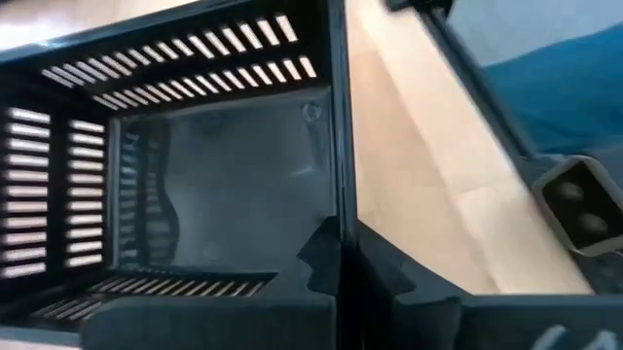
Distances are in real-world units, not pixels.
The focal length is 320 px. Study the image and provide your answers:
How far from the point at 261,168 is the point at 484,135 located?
146 millimetres

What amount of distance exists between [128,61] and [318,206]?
123mm

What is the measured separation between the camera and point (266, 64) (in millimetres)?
163

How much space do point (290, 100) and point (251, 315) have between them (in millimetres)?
163

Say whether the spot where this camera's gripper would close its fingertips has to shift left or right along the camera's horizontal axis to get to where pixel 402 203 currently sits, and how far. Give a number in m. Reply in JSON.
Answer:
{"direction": "right", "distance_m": 0.044}

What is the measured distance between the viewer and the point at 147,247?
20.0 cm

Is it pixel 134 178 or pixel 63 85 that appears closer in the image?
pixel 63 85

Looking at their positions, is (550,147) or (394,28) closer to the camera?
(550,147)

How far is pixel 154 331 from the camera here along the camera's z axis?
3.6 centimetres

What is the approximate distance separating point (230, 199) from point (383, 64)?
0.508ft

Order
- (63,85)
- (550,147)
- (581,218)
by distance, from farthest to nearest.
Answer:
(550,147) → (63,85) → (581,218)

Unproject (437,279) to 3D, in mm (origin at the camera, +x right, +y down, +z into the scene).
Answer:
(25, 20, 63)

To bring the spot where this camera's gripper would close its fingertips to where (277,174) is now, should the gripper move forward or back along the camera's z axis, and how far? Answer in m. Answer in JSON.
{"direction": "forward", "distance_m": 0.073}

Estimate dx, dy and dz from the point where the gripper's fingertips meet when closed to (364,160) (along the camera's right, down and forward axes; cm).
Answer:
(2.3, -3.1, 10.1)

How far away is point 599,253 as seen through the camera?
0.15 m

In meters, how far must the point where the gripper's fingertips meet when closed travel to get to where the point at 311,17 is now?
0.09

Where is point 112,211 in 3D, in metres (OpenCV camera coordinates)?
(-0.135, 0.022, 0.209)

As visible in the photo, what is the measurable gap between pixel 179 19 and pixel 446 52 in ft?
0.64

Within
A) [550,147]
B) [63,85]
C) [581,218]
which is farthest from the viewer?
[550,147]

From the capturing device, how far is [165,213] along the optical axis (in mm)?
200

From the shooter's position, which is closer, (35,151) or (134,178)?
(35,151)

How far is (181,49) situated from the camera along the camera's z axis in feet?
0.49

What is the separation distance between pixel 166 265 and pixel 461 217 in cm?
18.2

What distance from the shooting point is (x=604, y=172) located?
0.452 feet

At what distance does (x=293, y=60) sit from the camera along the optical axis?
0.16m

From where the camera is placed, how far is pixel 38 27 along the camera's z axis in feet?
1.09

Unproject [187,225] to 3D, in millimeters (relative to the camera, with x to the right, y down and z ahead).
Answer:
(-79, 29, 195)
